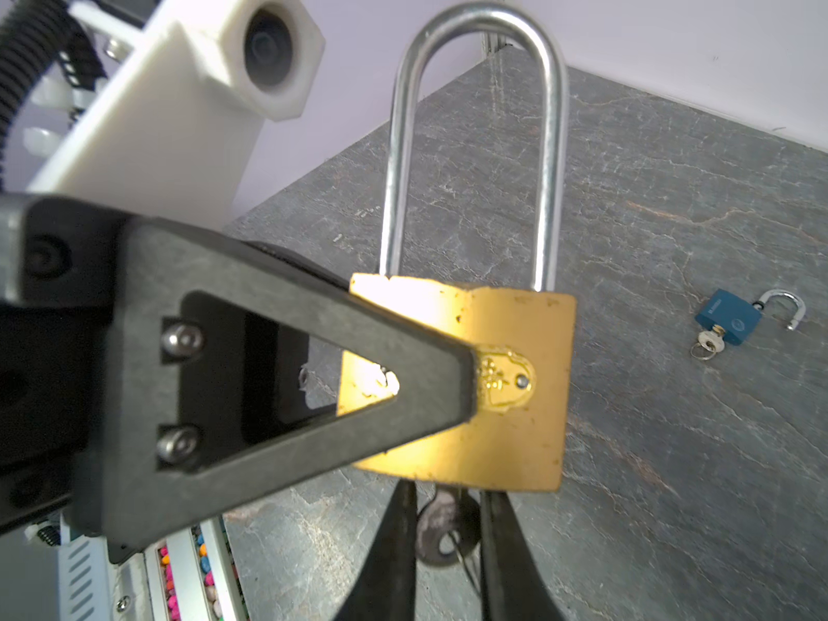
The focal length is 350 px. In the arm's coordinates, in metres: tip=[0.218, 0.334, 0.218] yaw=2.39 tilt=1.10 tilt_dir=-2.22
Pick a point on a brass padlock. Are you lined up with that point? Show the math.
Brass padlock: pixel (503, 451)
Going straight down, the gripper lands at: (440, 497)
Gap right in the picture ≈ 0.019 m
Gap up in the picture ≈ 0.005 m
Picture right, in the arm's axes = (cos(yaw), sin(yaw)) = (cos(2.39), sin(2.39)) = (-0.731, 0.683)
Picture up, in the arm's axes = (-sin(yaw), cos(yaw)) = (-0.683, -0.731)
Move = gap right × picture right + gap up × picture up = 0.019 × (-0.731, 0.683) + 0.005 × (-0.683, -0.731) = (-0.017, 0.009) m
Target = tip + move = (0.218, 0.334) + (-0.017, 0.009) = (0.201, 0.343) m
Length of the move = √((-0.017)² + 0.009²) = 0.019 m
Lined up (within 0.02 m)? 0.019 < 0.02, so yes
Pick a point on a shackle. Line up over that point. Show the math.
Shackle: pixel (775, 292)
Going straight down, the gripper lands at: (440, 497)
Gap right in the picture ≈ 0.266 m
Gap up in the picture ≈ 0.169 m
Picture right, in the arm's axes = (cos(yaw), sin(yaw)) = (cos(2.39), sin(2.39)) = (-0.731, 0.683)
Picture up, in the arm's axes = (-sin(yaw), cos(yaw)) = (-0.683, -0.731)
Move = gap right × picture right + gap up × picture up = 0.266 × (-0.731, 0.683) + 0.169 × (-0.683, -0.731) = (-0.310, 0.058) m
Target = tip + move = (0.218, 0.334) + (-0.310, 0.058) = (-0.092, 0.392) m
Length of the move = √((-0.310)² + 0.058²) = 0.315 m
Lined up to begin with (within 0.02 m)? 0.315 ≥ 0.02, so no
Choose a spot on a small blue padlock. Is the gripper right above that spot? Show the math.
Small blue padlock: pixel (727, 318)
Going straight down, the gripper lands at: (440, 497)
Gap right in the picture ≈ 0.214 m
Gap up in the picture ≈ 0.146 m
Picture right, in the arm's axes = (cos(yaw), sin(yaw)) = (cos(2.39), sin(2.39)) = (-0.731, 0.683)
Picture up, in the arm's axes = (-sin(yaw), cos(yaw)) = (-0.683, -0.731)
Move = gap right × picture right + gap up × picture up = 0.214 × (-0.731, 0.683) + 0.146 × (-0.683, -0.731) = (-0.256, 0.039) m
Target = tip + move = (0.218, 0.334) + (-0.256, 0.039) = (-0.038, 0.373) m
Length of the move = √((-0.256)² + 0.039²) = 0.259 m
Lined up (within 0.02 m)? 0.259 ≥ 0.02, so no
